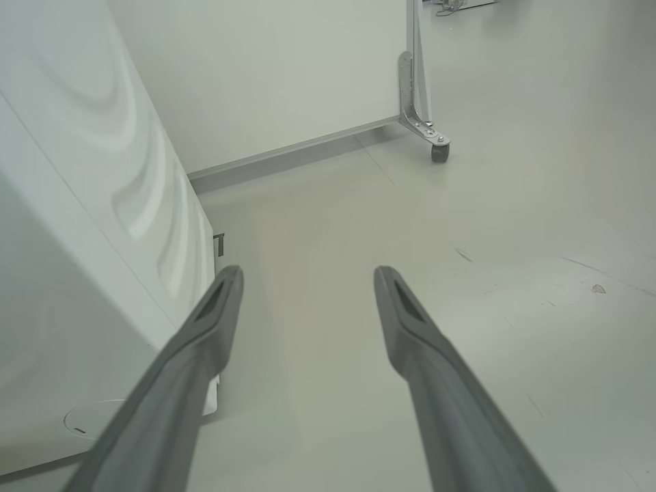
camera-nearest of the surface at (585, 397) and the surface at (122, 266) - the surface at (122, 266)
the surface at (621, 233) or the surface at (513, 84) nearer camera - the surface at (621, 233)
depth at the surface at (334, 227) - 78 cm
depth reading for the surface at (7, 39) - 24 cm
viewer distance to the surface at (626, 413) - 40 cm
